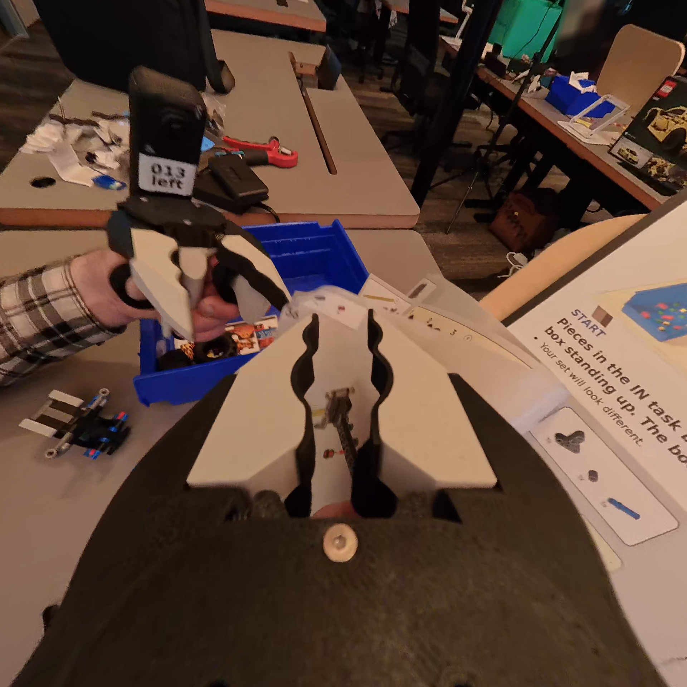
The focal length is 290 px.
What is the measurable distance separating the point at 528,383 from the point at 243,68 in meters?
1.282

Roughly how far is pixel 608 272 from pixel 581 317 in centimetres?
2.4

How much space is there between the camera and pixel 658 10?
3.485 ft

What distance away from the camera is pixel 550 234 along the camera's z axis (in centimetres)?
178.8

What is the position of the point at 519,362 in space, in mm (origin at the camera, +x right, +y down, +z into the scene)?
(80, 9, 132)

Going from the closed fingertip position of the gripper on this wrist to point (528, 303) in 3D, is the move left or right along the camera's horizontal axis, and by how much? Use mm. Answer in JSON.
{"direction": "right", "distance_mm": 97}

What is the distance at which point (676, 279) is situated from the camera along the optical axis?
12.5 cm

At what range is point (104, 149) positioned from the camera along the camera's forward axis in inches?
21.62

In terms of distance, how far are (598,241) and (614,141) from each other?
6.003 feet

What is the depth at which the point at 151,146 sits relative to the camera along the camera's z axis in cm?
20.7

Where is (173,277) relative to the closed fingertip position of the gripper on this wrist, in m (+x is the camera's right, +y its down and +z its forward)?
(-0.103, -0.025, 0.022)

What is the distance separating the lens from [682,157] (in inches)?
42.44

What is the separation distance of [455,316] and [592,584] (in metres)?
0.132

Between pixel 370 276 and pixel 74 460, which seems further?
pixel 74 460

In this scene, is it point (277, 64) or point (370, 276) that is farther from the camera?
point (277, 64)

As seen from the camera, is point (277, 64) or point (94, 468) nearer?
point (94, 468)

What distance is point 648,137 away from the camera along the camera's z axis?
3.757 ft

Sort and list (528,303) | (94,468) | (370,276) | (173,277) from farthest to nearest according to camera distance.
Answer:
(94,468), (370,276), (173,277), (528,303)

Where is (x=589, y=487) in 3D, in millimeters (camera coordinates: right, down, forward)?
(107, 63, 125)

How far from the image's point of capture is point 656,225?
0.432 feet

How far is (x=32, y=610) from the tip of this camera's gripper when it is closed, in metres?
0.376

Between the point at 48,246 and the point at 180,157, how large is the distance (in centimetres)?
42.2

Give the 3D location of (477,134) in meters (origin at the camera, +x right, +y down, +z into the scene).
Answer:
(1.330, -2.067, 2.854)

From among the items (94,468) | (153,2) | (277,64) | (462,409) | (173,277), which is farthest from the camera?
(277,64)

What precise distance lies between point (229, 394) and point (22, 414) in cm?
41.7

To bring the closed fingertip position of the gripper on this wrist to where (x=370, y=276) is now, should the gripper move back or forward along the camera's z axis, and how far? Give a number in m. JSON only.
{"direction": "forward", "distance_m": 0.094}

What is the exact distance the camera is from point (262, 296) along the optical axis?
225 mm
